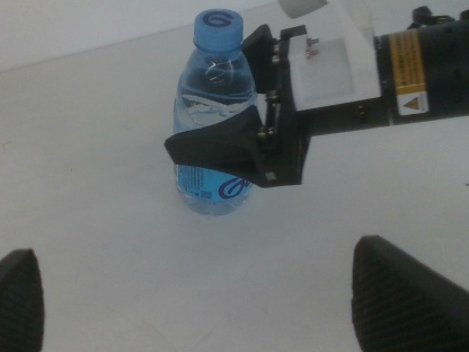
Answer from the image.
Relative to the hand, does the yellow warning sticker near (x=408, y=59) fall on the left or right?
right
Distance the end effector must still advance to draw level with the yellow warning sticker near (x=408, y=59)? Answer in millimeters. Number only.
186
